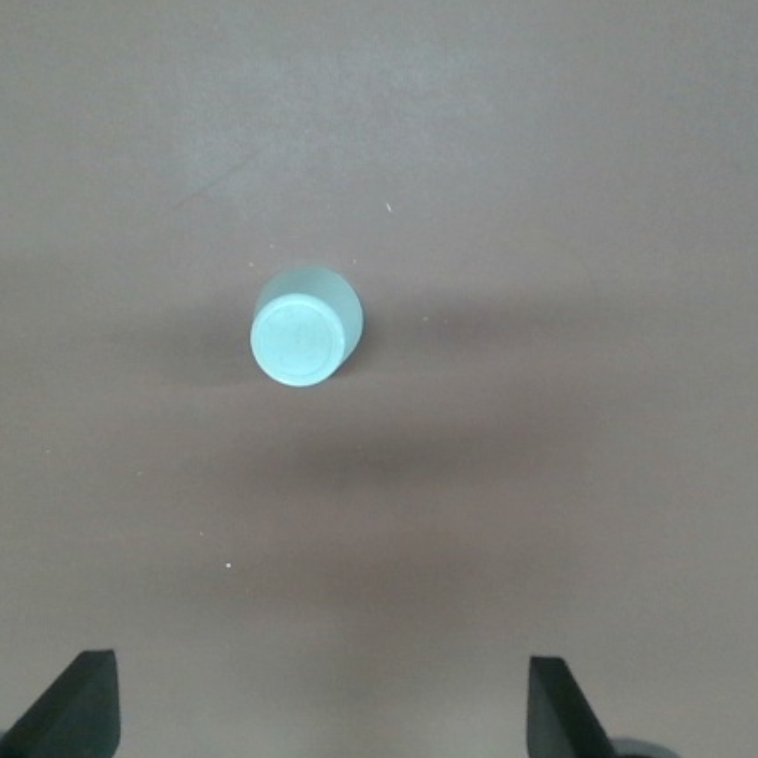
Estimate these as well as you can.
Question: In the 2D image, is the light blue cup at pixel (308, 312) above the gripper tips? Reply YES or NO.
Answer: YES

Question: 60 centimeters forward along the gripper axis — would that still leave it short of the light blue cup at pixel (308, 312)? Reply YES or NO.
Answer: NO

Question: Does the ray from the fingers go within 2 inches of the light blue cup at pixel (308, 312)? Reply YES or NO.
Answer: NO

